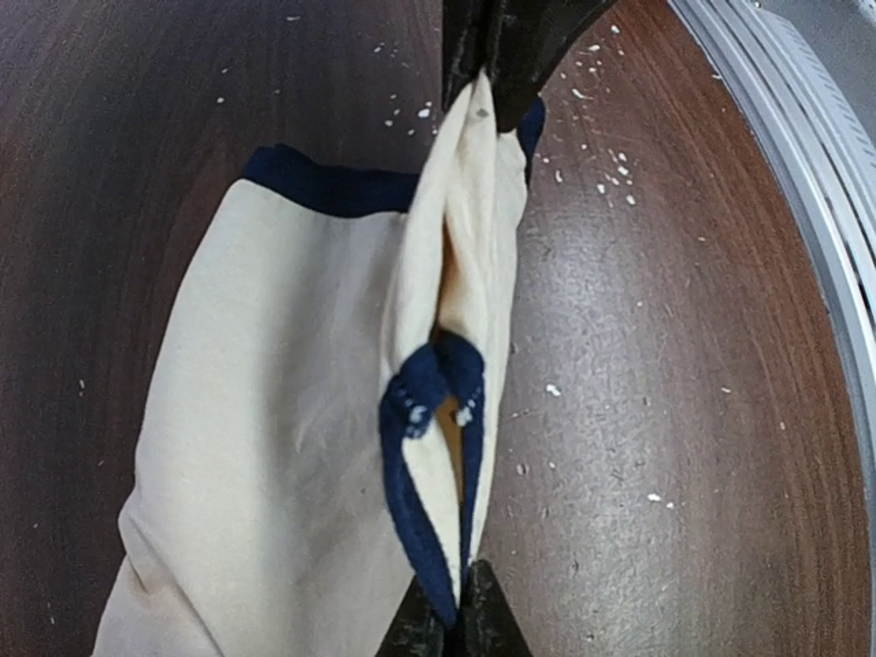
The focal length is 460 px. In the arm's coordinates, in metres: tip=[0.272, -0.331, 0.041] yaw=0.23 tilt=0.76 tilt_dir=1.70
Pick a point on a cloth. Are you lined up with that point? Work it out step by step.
Cloth: pixel (271, 505)
Going straight down, the gripper lands at: (455, 581)
Error right in the picture ≈ -0.049 m
Error up in the picture ≈ 0.015 m
Picture right, in the arm's axes = (cos(yaw), sin(yaw)) = (cos(0.23), sin(0.23)) = (0.974, 0.228)
Picture up, in the arm's axes = (-sin(yaw), cos(yaw)) = (-0.228, 0.974)
Move = error right × picture right + error up × picture up = -0.049 × (0.974, 0.228) + 0.015 × (-0.228, 0.974) = (-0.051, 0.003) m
New position = tip + move = (0.272, -0.331) + (-0.051, 0.003) = (0.221, -0.328) m
Length of the move = √((-0.051)² + 0.003²) = 0.051 m
Lined up (within 0.02 m)? 0.051 ≥ 0.02, so no
